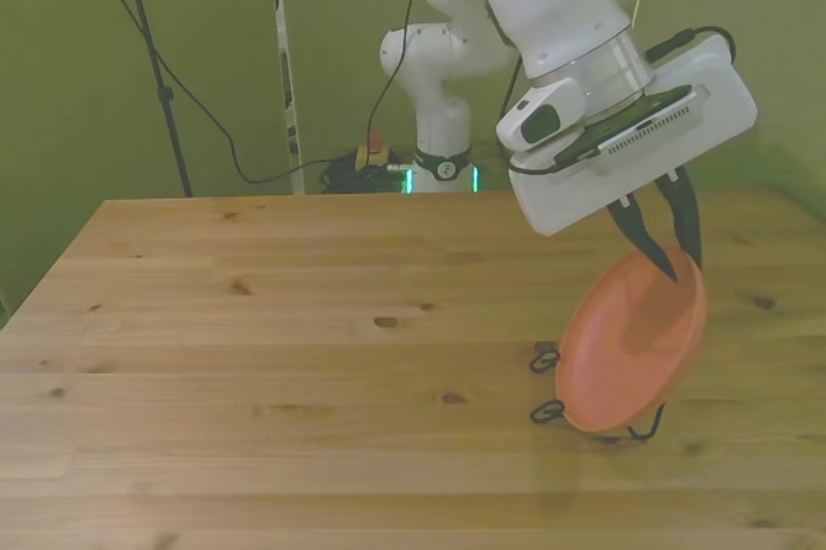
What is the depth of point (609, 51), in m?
0.419
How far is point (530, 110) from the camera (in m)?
0.449
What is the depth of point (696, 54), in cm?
44.1
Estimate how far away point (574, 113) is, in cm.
43.8
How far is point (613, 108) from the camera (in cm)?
44.3
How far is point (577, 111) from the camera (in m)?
0.437
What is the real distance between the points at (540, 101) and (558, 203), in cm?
8.9
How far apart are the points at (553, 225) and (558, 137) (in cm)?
7.7
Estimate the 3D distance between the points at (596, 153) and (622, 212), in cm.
5.9
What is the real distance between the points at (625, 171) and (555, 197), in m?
0.060
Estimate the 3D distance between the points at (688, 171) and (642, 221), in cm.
5.3
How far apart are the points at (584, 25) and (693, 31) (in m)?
0.103
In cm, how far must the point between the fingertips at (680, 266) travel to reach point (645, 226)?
5.7
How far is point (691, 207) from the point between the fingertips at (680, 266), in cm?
5.8
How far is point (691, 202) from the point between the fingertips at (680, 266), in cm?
6.3
